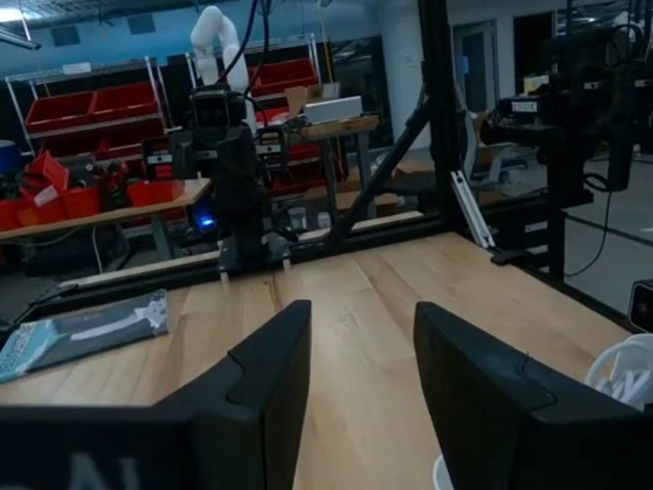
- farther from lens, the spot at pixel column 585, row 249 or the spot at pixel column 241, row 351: The spot at pixel column 585, row 249
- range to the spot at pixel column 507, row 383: 6.6 centimetres
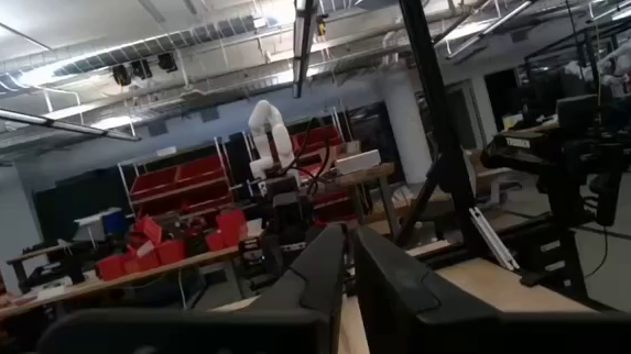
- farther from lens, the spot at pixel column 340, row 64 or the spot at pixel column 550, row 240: The spot at pixel column 340, row 64
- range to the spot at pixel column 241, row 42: 416.5 centimetres
